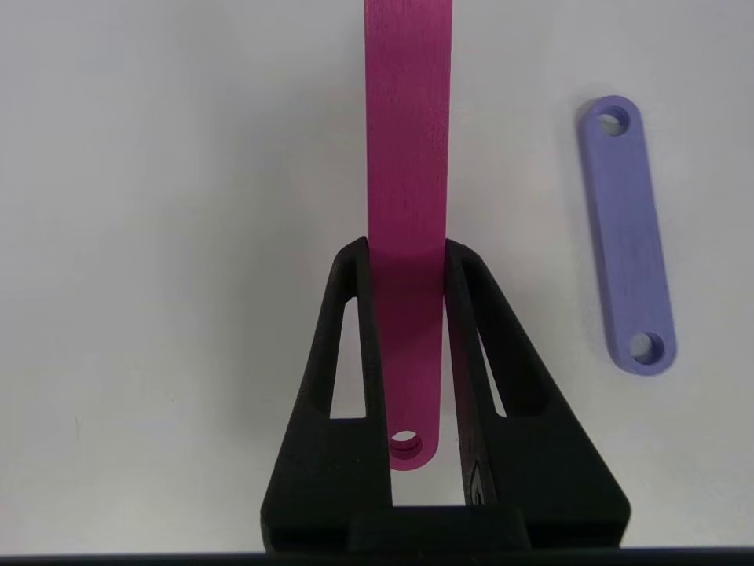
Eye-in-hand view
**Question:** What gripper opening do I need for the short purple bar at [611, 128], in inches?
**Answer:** 0.8 in

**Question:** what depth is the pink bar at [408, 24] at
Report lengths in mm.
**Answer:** 103 mm

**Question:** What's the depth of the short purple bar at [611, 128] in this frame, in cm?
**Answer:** 16.5 cm

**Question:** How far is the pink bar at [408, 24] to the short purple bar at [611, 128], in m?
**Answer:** 0.094 m

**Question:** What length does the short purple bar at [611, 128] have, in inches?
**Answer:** 3.4 in

